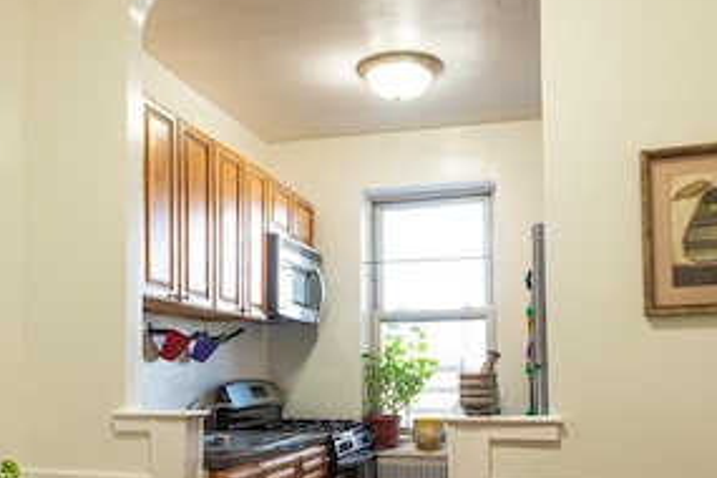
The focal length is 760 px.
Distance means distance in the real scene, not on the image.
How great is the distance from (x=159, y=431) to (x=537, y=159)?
3.01m

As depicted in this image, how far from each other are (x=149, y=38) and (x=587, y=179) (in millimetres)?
2094

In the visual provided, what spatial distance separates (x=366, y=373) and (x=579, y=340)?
2.72 meters

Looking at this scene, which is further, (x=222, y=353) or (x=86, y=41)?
(x=222, y=353)

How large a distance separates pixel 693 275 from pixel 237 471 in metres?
1.74

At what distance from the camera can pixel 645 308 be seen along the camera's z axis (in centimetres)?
212

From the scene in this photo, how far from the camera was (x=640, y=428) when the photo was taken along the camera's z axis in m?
2.09

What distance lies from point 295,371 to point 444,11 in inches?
97.8

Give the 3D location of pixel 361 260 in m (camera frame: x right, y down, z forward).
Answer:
(0.01, 0.15, 4.87)

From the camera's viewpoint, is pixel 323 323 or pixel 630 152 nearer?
pixel 630 152

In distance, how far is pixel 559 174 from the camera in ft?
7.42

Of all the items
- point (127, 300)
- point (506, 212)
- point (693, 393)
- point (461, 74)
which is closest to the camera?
point (693, 393)

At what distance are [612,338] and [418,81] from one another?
1908 mm

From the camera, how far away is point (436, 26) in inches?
134

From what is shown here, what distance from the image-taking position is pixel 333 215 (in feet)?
16.2

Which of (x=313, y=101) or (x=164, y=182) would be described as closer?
(x=164, y=182)

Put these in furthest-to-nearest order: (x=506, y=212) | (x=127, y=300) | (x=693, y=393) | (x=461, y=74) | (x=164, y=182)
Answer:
(x=506, y=212) > (x=461, y=74) > (x=164, y=182) > (x=127, y=300) > (x=693, y=393)

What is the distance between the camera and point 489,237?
4.87 metres

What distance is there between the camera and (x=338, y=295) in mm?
4890

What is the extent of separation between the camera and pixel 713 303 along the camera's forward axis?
6.80ft

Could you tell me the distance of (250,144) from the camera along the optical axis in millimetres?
4791

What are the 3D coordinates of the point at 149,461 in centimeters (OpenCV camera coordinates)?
(-70, 74, 244)

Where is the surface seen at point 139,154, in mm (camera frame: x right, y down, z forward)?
(-794, -292, 2776)
